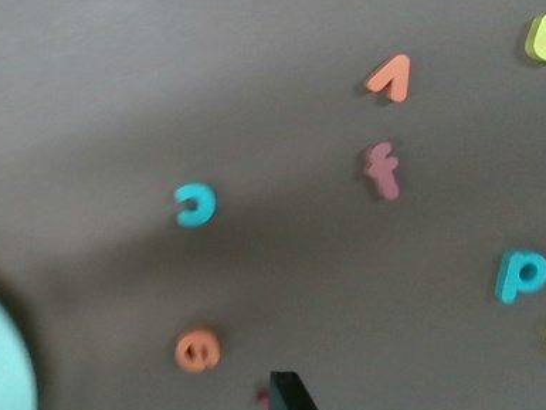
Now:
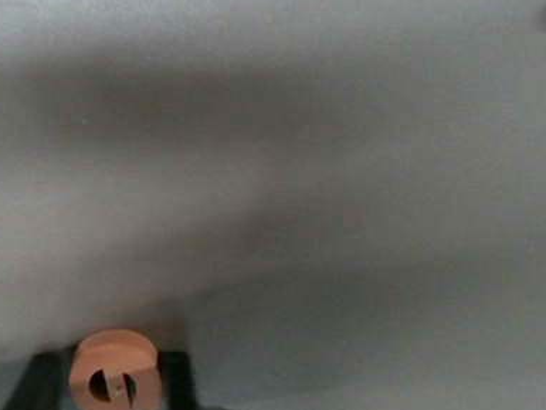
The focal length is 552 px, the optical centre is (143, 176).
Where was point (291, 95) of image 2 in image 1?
[255, 220]
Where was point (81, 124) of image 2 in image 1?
[170, 242]
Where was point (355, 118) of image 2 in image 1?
[283, 226]
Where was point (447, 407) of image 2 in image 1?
[354, 351]
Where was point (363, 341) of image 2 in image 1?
[307, 322]
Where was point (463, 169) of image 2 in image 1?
[335, 241]
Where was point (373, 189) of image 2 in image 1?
[297, 254]
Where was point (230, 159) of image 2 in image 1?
[234, 249]
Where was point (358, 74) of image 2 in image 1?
[281, 209]
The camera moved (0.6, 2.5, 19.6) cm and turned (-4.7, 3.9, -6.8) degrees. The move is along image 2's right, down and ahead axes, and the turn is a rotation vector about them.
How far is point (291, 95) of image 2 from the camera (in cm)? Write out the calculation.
In image 1: (255, 220)
Lens distortion: small
Without the rotation = (255, 220) rotated by (4.7, -3.9, 6.8) degrees = (213, 185)
Disparity in y = 185 - 95 = 90 px
Pixels from centre = 185 - 176 = 9 px
Depth = (focal length · move down - pixels from centre · move ahead) / disparity = (552 · 2.5 - 9 · 19.6) / 90 = (1380 - 176.4) / 90 = 1203.6 / 90 = 13.4 cm
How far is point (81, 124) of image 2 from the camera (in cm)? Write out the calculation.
In image 1: (170, 242)
Lens distortion: small
Without the rotation = (170, 242) rotated by (4.7, -3.9, 6.8) degrees = (127, 197)
Disparity in y = 197 - 124 = 73 px
Pixels from centre = 197 - 176 = 21 px
Depth = (focal length · move down - pixels from centre · move ahead) / disparity = (552 · 2.5 - 21 · 19.6) / 73 = (1380 - 411.6) / 73 = 968.4 / 73 = 13.3 cm
